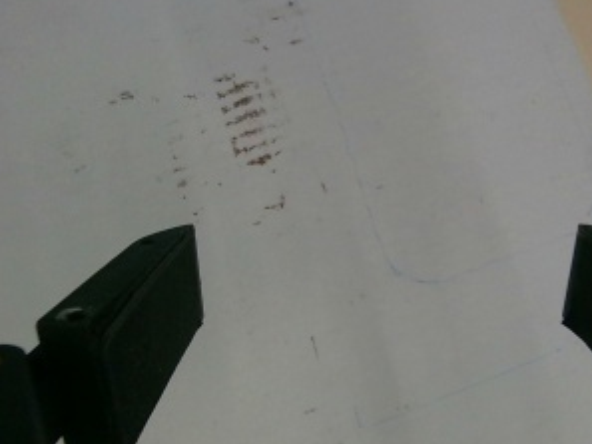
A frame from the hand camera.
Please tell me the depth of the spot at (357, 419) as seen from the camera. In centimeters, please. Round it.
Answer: Approx. 27 centimetres.
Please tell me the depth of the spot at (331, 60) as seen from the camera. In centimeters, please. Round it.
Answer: Approx. 32 centimetres.
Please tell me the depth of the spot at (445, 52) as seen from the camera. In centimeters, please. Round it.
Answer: Approx. 32 centimetres.
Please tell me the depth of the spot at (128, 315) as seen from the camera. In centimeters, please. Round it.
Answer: Approx. 7 centimetres.
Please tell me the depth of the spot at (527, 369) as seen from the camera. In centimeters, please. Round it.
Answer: Approx. 28 centimetres.
